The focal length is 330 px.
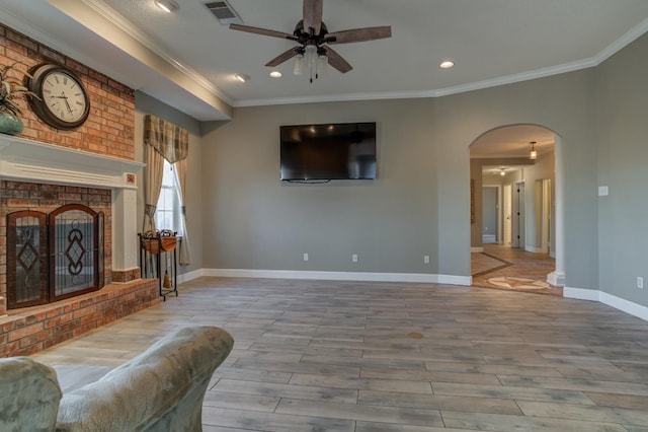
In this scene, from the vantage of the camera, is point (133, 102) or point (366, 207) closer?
point (133, 102)

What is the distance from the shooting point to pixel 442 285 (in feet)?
16.5

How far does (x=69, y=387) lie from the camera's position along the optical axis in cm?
131

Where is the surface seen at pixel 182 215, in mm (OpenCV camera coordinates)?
(-2280, -8, 5266)

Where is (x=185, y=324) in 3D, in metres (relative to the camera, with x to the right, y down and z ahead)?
(-1.45, 1.13, 3.43)

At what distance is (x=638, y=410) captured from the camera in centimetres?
191

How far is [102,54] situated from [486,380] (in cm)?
453

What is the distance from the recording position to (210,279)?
5539 millimetres

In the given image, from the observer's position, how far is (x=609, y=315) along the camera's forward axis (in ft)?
11.7

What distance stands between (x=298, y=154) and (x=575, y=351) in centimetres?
423

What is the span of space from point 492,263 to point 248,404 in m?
6.73

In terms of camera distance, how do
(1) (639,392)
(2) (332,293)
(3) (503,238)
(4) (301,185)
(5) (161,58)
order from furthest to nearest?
(3) (503,238) > (4) (301,185) > (2) (332,293) > (5) (161,58) > (1) (639,392)

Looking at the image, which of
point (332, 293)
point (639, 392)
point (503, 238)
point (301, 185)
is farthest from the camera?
point (503, 238)

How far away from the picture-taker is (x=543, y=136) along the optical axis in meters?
6.94

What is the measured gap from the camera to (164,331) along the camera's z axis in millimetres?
3219

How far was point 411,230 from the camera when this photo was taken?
17.3ft

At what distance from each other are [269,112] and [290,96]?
0.47 m

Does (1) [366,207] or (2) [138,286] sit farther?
(1) [366,207]

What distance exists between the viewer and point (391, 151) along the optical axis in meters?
5.31

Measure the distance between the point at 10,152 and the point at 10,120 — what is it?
26cm

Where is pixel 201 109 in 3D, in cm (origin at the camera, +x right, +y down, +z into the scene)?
(-192, -168, 514)

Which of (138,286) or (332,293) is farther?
(332,293)

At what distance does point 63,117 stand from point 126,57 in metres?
0.87
